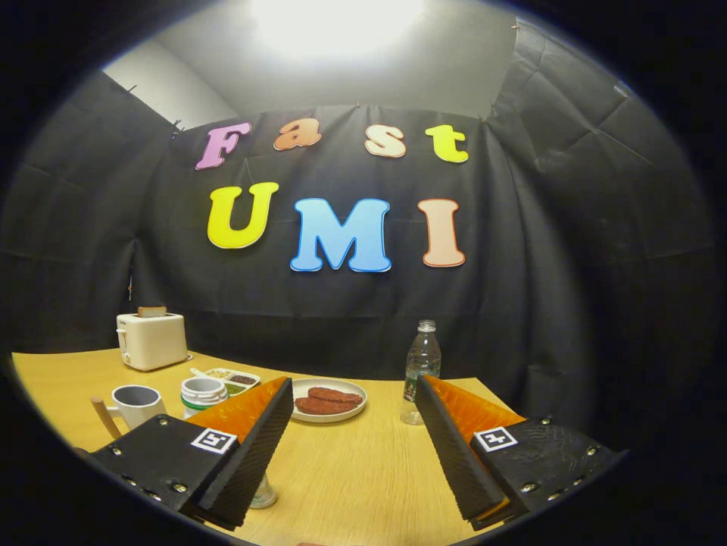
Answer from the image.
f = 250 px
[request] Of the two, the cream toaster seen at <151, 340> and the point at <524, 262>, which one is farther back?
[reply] From the camera's viewpoint, the farther of the cream toaster seen at <151, 340> and the point at <524, 262> is the point at <524, 262>.
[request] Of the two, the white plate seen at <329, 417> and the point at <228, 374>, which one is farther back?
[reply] From the camera's viewpoint, the farther of the white plate seen at <329, 417> and the point at <228, 374> is the point at <228, 374>.
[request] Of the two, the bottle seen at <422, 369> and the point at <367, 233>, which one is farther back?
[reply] From the camera's viewpoint, the farther of the bottle seen at <422, 369> and the point at <367, 233> is the point at <367, 233>.
